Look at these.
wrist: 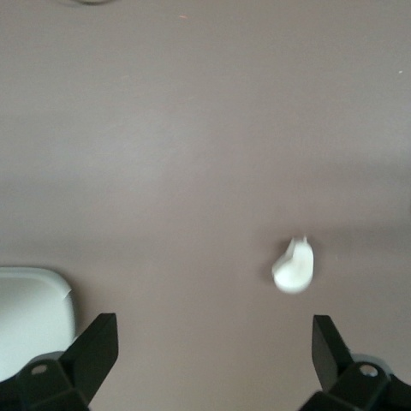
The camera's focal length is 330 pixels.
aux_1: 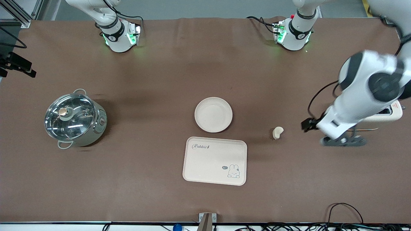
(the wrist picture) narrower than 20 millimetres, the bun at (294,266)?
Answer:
no
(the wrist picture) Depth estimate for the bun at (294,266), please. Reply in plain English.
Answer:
419 millimetres or so.
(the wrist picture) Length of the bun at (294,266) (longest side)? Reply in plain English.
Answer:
close to 69 millimetres
